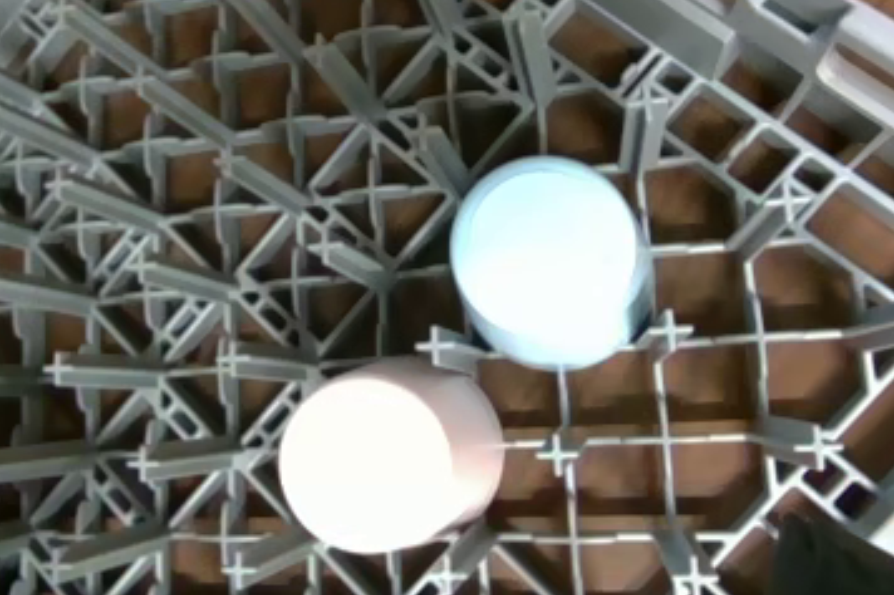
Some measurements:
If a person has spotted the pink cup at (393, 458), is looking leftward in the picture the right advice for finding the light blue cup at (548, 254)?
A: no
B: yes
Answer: A
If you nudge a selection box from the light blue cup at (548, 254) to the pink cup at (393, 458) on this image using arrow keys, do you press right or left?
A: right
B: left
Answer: B
